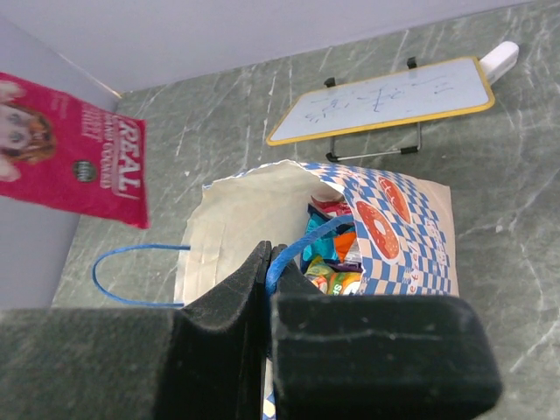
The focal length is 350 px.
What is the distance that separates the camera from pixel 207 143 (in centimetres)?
75.7

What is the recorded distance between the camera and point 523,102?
0.507 m

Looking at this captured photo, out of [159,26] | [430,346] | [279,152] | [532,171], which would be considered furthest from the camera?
[159,26]

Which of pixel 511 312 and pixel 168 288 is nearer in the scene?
pixel 511 312

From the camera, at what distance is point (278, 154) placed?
665 millimetres

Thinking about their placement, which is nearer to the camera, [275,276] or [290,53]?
[275,276]

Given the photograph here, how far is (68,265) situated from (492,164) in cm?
90.5

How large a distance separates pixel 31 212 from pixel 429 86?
87.1cm

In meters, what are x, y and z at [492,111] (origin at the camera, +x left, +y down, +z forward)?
(-0.315, -0.147, 0.522)

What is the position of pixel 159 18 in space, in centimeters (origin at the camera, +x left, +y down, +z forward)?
(26.4, -39.2, 70.8)

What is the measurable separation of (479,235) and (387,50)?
0.384 metres

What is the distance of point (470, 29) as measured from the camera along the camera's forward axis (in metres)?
0.585

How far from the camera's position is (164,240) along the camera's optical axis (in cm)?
71.3

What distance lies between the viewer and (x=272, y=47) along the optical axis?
0.740 meters

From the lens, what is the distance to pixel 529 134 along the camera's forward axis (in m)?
0.488

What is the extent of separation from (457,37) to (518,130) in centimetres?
21.0

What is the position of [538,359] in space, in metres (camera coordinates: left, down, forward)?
(-0.297, 0.179, 0.400)

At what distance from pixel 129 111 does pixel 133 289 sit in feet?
1.635

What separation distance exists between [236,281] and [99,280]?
78.0 centimetres

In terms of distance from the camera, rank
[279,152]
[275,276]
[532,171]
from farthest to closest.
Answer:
[279,152] > [532,171] > [275,276]

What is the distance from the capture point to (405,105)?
1.502ft

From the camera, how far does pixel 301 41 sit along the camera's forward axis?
713mm
